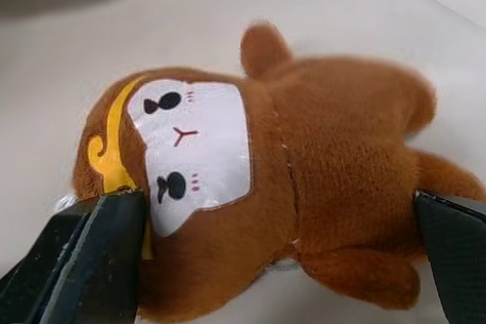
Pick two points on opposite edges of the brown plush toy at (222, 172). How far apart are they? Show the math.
Real size ≈ 10.3 cm
Opposite edges: (72, 181), (447, 159)
Apparent size = √((447 - 72)² + (181 - 159)²) = 376 px
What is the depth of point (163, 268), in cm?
9.1
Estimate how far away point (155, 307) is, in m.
0.09
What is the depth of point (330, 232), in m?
0.10
